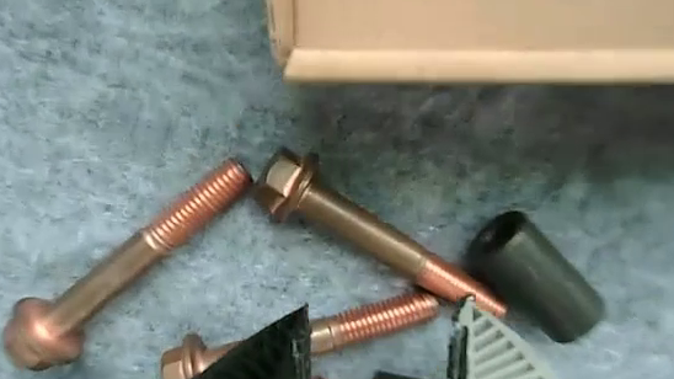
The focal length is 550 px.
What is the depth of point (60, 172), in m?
0.143
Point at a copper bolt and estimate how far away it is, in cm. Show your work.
Position in the image: (44, 335)
Edge pixels: (8, 356), (227, 209)
Apparent span = √((227 − 8)² + (356 − 209)²) = 264 px
Actual span ≈ 6.5 cm
Depth = focal length × actual span ÷ apparent span = 550 × 6.5 ÷ 264 = 13.5 cm
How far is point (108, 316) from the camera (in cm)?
15.3
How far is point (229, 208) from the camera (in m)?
0.146
